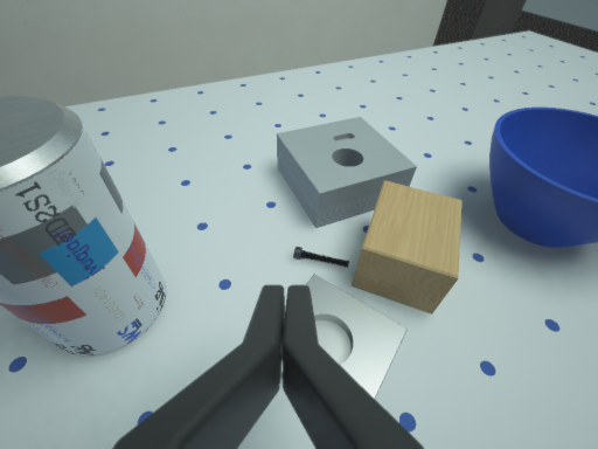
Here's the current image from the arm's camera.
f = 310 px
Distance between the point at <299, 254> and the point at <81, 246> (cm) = 13
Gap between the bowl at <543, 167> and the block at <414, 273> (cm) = 4
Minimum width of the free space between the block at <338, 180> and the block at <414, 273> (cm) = 1
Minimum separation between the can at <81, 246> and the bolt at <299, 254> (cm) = 9
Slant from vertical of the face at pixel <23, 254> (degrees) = 0
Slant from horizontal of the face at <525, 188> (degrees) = 71
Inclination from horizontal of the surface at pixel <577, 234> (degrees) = 63
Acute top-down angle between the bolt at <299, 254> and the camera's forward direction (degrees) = 78
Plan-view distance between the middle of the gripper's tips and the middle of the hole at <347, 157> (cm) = 16
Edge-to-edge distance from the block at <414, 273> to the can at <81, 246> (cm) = 12
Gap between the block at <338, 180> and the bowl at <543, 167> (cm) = 5
